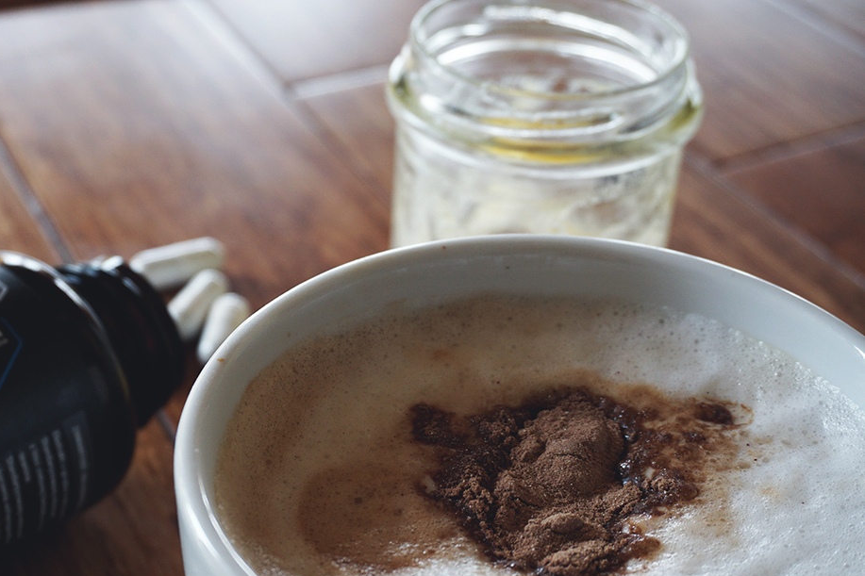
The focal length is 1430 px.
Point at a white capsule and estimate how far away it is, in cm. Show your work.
Pixel: (177, 261)
Opposite edges: (133, 269), (224, 251)
Apparent span = sqrt((224 - 133)**2 + (269 - 251)**2) = 93 px
Real span ~ 2.0 cm
Depth = focal length * real span / apparent span = 1430 * 2.0 / 93 = 30.8 cm
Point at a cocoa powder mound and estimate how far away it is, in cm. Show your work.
Pixel: (566, 477)
Opposite edges: (423, 488), (698, 469)
Apparent span = sqrt((698 - 423)**2 + (488 - 469)**2) = 276 px
Real span ~ 4.1 cm
Depth = focal length * real span / apparent span = 1430 * 4.1 / 276 = 21.2 cm
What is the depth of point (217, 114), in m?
0.358
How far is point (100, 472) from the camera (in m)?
0.242
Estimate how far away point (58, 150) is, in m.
0.343
